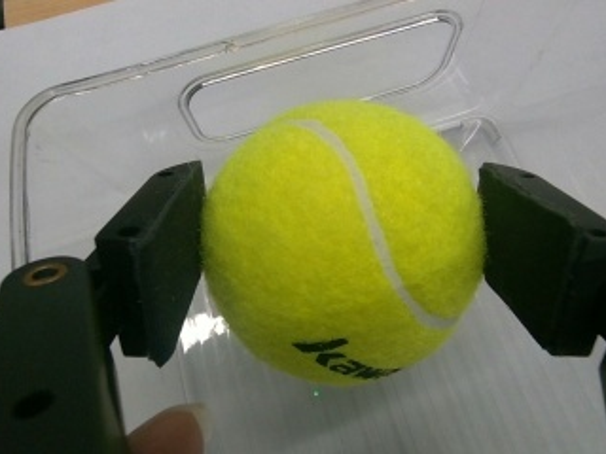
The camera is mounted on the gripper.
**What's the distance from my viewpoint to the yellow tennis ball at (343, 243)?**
Seen from the camera, the yellow tennis ball at (343, 243) lies at a depth of 6.6 centimetres.

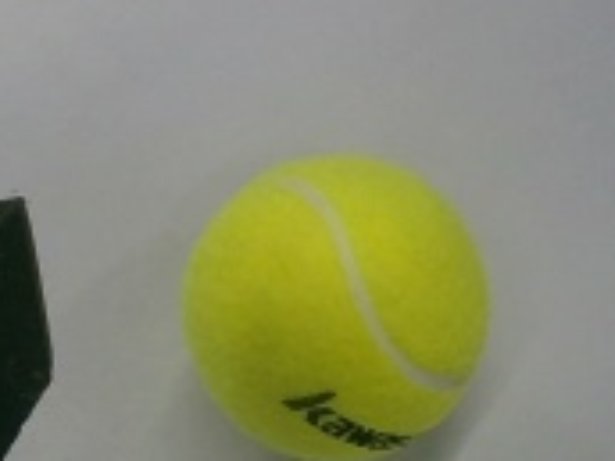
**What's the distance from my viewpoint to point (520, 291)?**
Seen from the camera, point (520, 291) lies at a depth of 21.2 centimetres.

